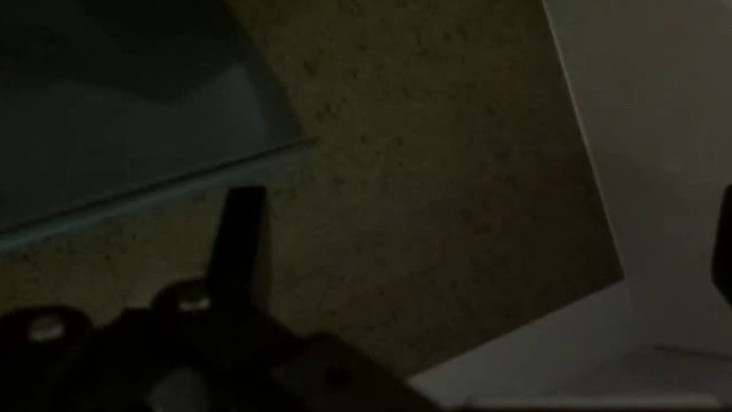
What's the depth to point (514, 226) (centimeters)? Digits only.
63.0
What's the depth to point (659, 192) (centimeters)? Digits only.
62.0
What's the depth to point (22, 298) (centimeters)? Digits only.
48.2
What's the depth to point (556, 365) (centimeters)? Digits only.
66.1
